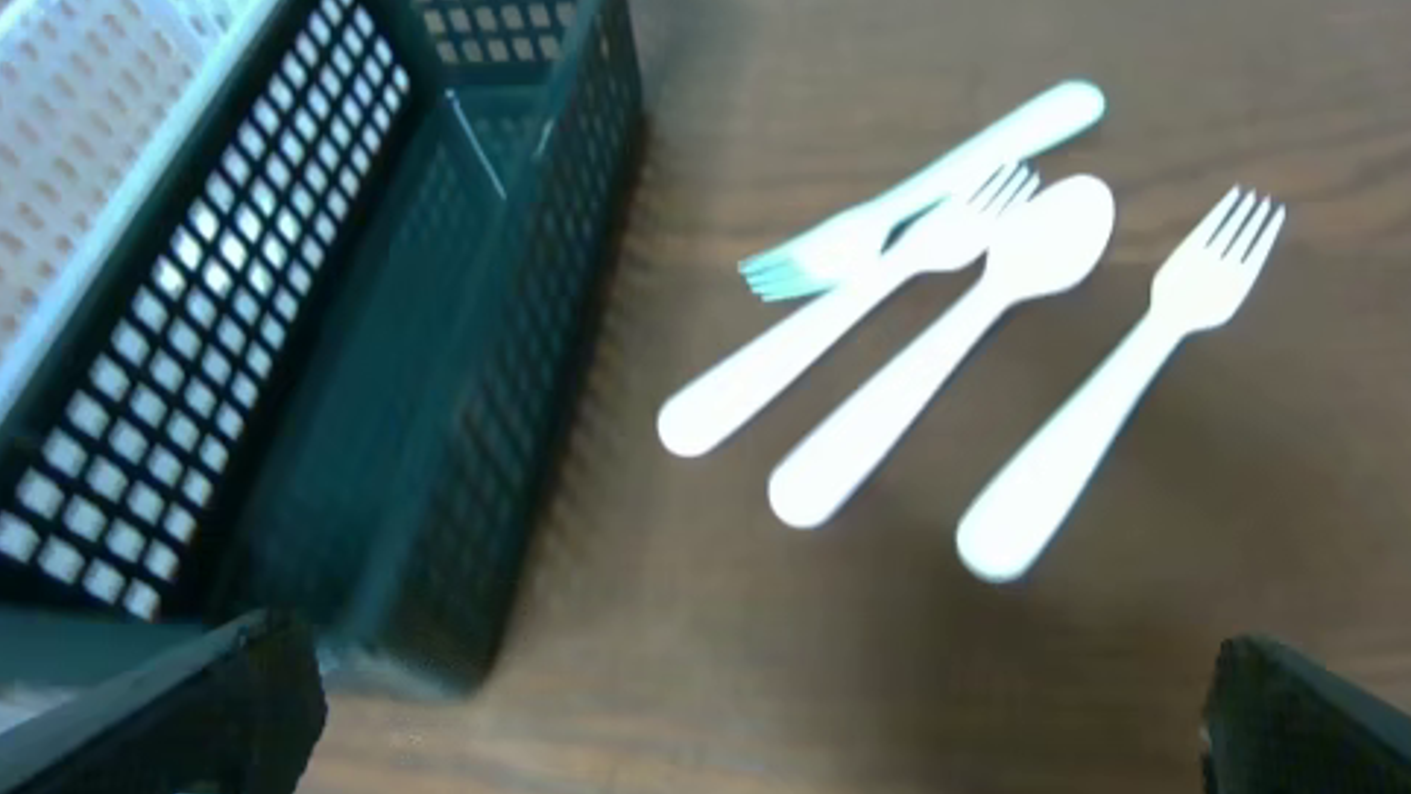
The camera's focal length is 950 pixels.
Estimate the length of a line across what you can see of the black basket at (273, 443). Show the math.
Actual span: about 14.4 cm
Opposite edges: (156, 197), (549, 453)
Span in pixels = sqrt((549 - 156)^2 + (453 - 197)^2) = 469 px
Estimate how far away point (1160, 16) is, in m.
0.39
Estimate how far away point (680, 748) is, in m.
0.26
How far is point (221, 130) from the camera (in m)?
0.31
